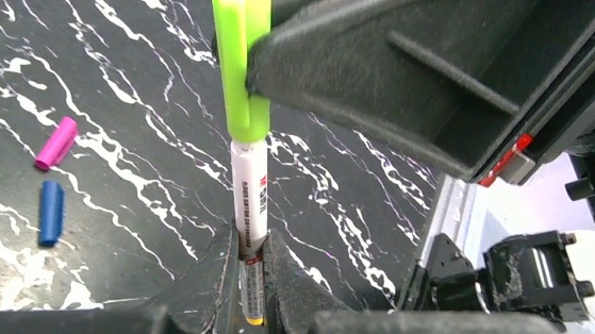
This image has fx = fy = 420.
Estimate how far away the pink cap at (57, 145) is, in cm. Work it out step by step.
Actual size ≈ 4.3 cm
Opposite edges: (41, 170), (74, 121)
Size in pixels = √((74 − 41)² + (170 − 121)²) = 59 px
Depth = focal length × actual size ÷ size in pixels = 420 × 4.3 ÷ 59 = 30.6 cm
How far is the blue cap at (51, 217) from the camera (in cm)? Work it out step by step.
Actual size ≈ 4.3 cm
Opposite edges: (50, 246), (53, 181)
Size in pixels = √((53 − 50)² + (246 − 181)²) = 65 px
Depth = focal length × actual size ÷ size in pixels = 420 × 4.3 ÷ 65 = 27.8 cm
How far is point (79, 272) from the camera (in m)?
0.273
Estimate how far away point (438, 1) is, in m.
0.098
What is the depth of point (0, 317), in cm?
3.4
